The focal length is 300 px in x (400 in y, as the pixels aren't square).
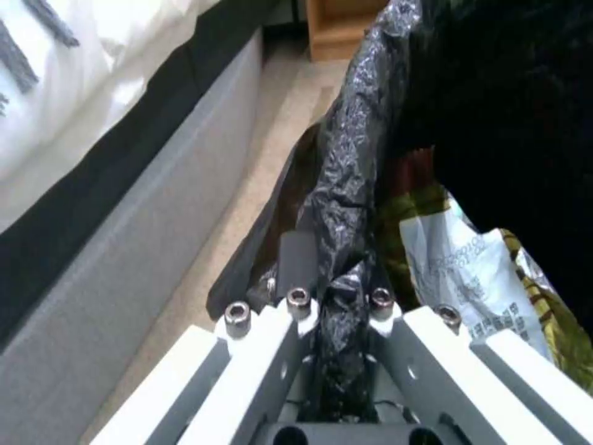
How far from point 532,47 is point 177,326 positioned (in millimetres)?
530

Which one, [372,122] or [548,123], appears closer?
[372,122]

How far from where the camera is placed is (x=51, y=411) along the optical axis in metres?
0.340

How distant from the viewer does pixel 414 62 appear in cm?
13.7

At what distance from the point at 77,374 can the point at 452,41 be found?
456 mm

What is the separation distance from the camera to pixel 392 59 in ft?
0.416

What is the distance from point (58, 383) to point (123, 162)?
0.697 ft

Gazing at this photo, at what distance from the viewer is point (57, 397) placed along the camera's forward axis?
34.4cm

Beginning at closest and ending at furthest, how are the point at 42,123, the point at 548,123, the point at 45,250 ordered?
the point at 548,123, the point at 42,123, the point at 45,250

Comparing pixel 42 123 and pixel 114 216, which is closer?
pixel 42 123

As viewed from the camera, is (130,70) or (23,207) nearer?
(23,207)

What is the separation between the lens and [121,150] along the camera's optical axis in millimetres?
399

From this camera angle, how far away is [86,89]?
0.300 meters

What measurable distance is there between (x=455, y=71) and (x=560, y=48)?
0.154ft

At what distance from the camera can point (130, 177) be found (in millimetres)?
418

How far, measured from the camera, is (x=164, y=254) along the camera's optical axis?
0.487m

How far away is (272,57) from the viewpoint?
1337 mm

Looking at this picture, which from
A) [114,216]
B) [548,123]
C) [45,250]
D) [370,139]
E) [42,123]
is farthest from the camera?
[114,216]

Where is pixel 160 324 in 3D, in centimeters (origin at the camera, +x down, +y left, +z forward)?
(12.5, 22.9, 50.0)

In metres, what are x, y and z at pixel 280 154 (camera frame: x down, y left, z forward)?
(-0.144, 0.047, 0.822)

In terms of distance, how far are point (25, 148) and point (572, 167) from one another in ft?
1.286

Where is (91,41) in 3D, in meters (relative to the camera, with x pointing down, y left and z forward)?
(-0.140, 0.209, 0.303)

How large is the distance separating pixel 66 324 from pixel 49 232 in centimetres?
8.3
